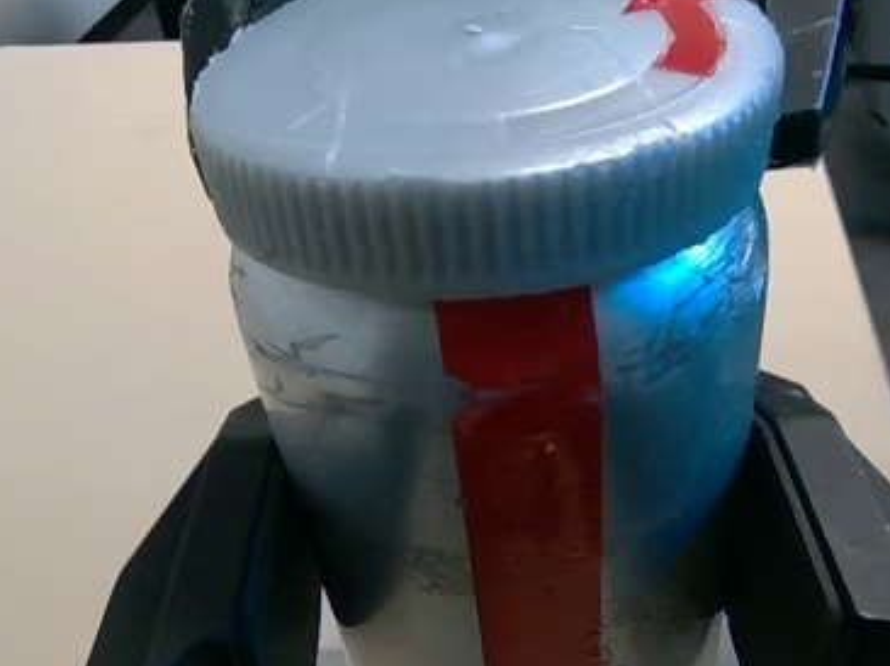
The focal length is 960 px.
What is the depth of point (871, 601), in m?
0.078
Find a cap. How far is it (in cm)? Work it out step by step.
Location: (487, 120)
Endpoints: (194, 140), (776, 101)
Span in pixels = √((776 − 194)² + (140 − 101)²) = 583 px
True span ≈ 4.9 cm
Distance = focal length × true span ÷ span in pixels = 960 × 4.9 ÷ 583 = 8.1 cm
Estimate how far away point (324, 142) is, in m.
0.078
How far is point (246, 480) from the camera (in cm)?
9.5
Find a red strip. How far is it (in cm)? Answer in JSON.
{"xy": [526, 351], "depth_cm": 8.1}
